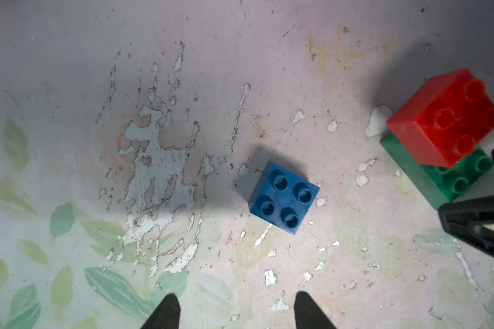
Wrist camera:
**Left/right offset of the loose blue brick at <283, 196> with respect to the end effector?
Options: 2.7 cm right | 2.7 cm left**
2.7 cm right

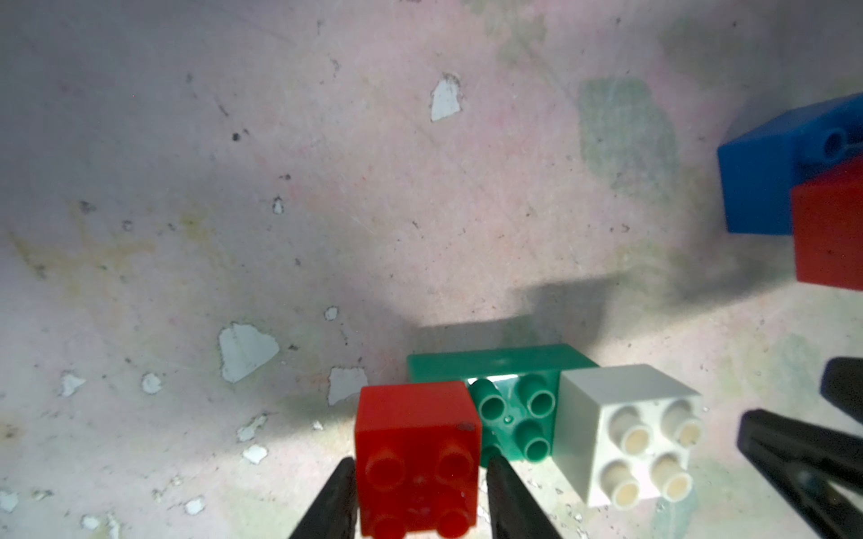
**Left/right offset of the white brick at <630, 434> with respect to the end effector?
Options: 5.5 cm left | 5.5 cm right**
5.5 cm right

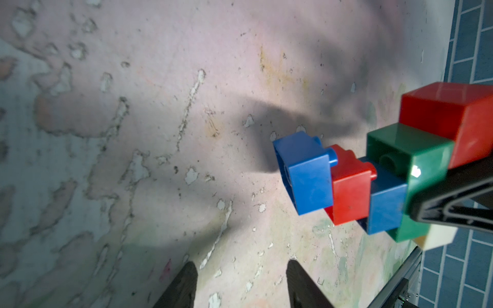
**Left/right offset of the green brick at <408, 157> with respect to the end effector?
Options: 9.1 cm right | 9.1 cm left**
9.1 cm right

